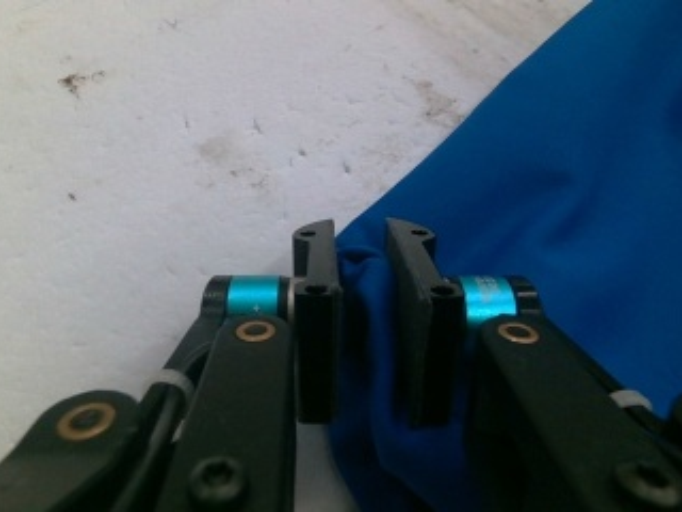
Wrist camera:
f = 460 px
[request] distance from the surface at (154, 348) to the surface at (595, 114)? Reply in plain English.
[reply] They're about 15.1 cm apart.
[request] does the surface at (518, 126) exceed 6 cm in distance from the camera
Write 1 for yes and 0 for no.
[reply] 1
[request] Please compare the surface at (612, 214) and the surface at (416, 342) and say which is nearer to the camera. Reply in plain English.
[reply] It's the surface at (416, 342).
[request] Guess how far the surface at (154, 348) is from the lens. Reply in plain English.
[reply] About 10.4 cm.
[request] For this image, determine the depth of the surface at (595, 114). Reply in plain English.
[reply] Somewhere near 15.4 cm.
